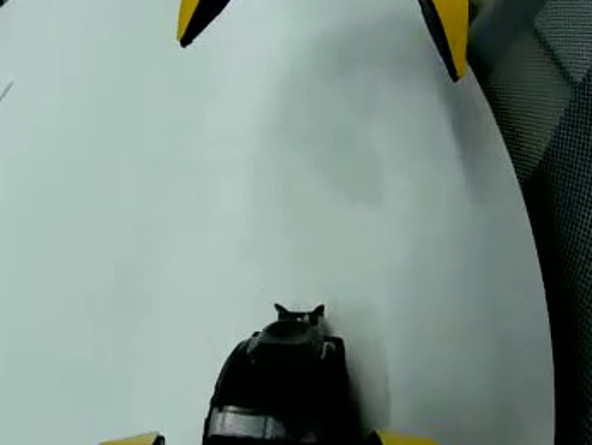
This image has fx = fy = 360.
Which one is closer up, the point at (428, 387) or the point at (292, 170)? Tell me briefly.
Answer:
Pretty sure it's the point at (428, 387).
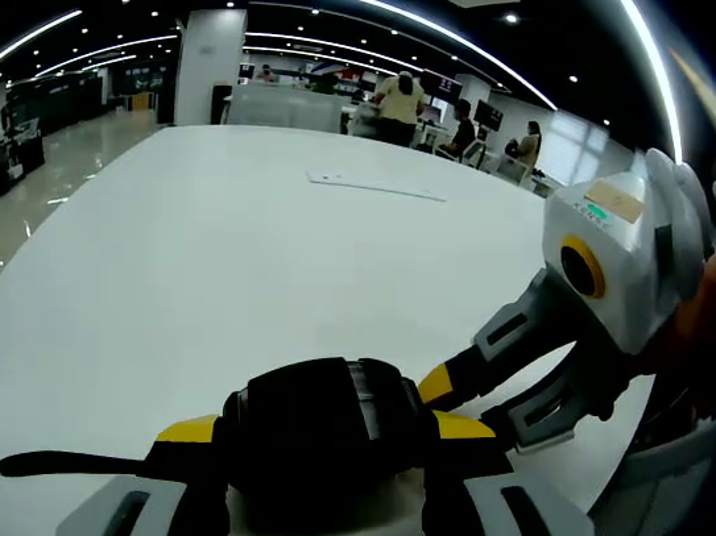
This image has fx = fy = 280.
Which one is closer up, the point at (203, 90) or the point at (211, 361)? Tell me briefly.
Answer:
Pretty sure it's the point at (211, 361).
